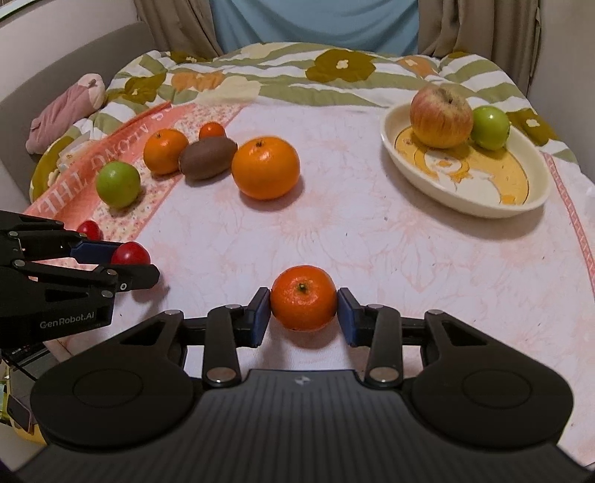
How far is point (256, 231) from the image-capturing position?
229mm

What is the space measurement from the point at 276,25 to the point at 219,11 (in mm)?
368

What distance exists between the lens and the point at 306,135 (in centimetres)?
31.9

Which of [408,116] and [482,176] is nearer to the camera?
[482,176]

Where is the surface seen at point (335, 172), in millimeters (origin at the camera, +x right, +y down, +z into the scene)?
(34, -56, 269)

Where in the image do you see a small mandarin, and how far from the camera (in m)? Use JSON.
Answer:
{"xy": [303, 303], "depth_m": 0.127}

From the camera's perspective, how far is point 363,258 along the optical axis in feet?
0.67

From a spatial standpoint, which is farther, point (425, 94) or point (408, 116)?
point (408, 116)

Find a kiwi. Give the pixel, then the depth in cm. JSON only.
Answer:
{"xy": [206, 158], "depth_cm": 26.2}

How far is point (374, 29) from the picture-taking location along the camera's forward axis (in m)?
1.15

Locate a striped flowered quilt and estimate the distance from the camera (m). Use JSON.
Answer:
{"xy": [298, 74], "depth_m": 0.889}

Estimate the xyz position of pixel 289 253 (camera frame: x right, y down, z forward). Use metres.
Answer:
(-0.009, 0.018, 0.212)

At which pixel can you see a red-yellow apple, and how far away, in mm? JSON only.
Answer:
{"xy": [441, 115], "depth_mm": 230}

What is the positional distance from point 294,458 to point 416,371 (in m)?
0.14

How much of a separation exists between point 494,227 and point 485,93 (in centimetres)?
90.6

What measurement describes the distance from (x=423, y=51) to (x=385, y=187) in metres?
1.27

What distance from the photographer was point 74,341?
0.547 ft

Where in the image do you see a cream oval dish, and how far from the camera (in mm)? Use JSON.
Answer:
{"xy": [536, 186], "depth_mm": 210}

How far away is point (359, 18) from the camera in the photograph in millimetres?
1119

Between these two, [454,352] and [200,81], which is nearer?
[454,352]

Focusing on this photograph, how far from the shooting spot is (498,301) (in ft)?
0.54

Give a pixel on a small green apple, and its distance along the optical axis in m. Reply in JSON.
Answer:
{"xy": [491, 126], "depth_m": 0.241}

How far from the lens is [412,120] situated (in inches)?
10.40
